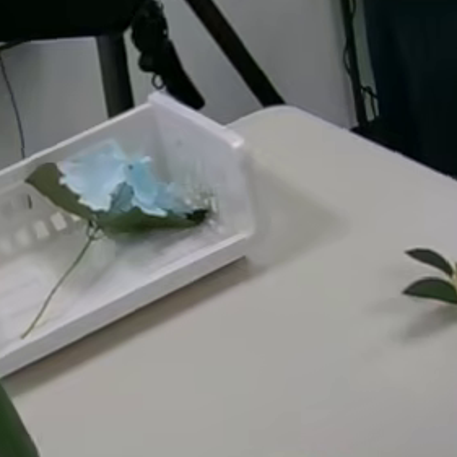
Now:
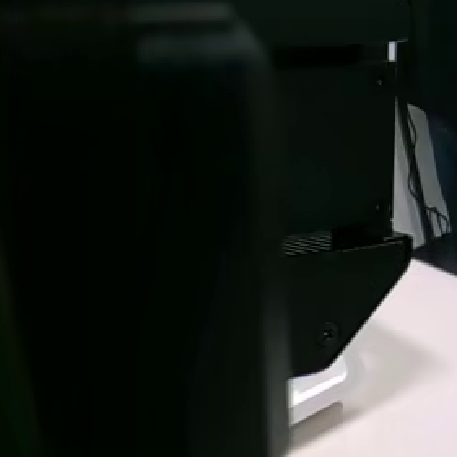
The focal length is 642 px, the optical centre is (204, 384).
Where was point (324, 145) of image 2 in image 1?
out of view
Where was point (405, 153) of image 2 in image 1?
[343, 24]
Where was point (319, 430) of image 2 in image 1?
[227, 284]
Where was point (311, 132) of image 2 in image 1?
out of view
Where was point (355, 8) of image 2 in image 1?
out of view
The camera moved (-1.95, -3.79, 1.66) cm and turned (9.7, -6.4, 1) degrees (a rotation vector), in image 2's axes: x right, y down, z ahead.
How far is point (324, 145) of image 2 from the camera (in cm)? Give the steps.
In image 1: out of view, so can't triangulate
Estimated depth ≈ 10.5 cm
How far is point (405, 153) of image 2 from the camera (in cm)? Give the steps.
In image 1: (343, 24)
Lens distortion: too large to triangulate
Estimated depth ≈ 232.2 cm
